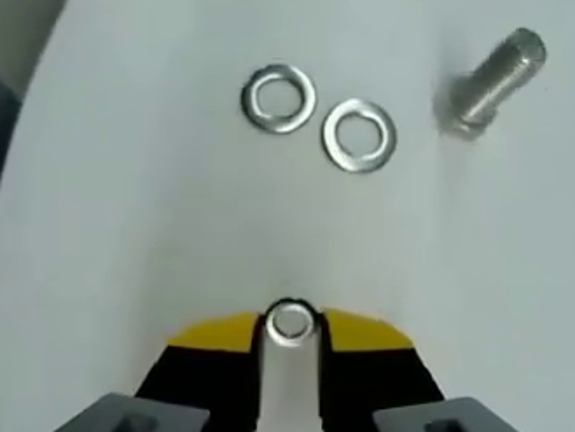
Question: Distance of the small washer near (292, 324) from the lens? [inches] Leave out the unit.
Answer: 5.0

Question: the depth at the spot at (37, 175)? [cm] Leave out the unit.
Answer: 16.0

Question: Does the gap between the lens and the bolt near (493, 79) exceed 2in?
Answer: Yes

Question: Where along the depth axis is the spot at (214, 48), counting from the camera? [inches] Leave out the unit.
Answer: 6.8

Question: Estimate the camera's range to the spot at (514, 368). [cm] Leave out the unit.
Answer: 15.3

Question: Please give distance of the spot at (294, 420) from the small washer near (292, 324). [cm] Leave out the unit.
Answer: 5.9

